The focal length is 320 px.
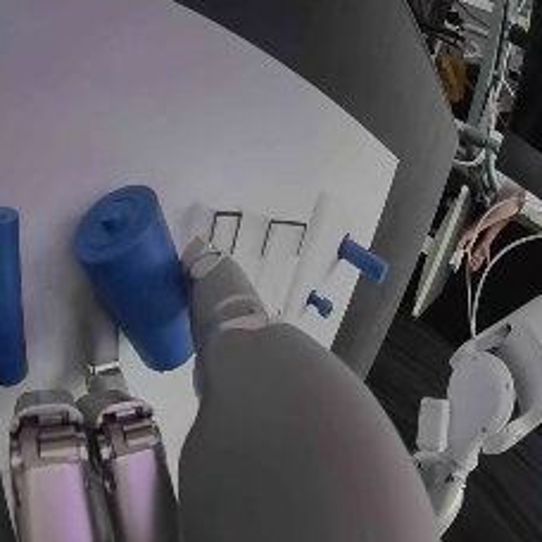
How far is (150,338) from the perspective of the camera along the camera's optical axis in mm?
122

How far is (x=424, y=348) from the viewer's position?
2160mm

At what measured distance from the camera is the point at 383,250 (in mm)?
456

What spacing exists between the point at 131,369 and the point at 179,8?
13.7 centimetres

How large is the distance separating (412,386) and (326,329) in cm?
160.5

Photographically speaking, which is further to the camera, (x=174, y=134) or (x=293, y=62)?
(x=293, y=62)

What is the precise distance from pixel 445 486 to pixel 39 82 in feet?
1.35

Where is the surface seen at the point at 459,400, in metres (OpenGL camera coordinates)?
(0.208, -0.098, -0.308)

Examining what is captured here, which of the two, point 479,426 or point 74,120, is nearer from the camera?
point 74,120

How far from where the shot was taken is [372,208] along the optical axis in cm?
33.8

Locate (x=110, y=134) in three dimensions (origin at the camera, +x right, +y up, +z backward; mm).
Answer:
(-56, 43, -106)

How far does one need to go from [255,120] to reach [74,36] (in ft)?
0.32

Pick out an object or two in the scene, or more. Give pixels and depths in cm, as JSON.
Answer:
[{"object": "stubby blue cylinder", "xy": [136, 276], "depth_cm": 10.5}]

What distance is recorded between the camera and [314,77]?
0.643 ft

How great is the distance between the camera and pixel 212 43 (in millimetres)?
130

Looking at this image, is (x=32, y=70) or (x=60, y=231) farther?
(x=60, y=231)

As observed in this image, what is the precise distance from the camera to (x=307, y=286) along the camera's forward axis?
0.27m

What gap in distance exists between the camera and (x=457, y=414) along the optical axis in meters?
0.30
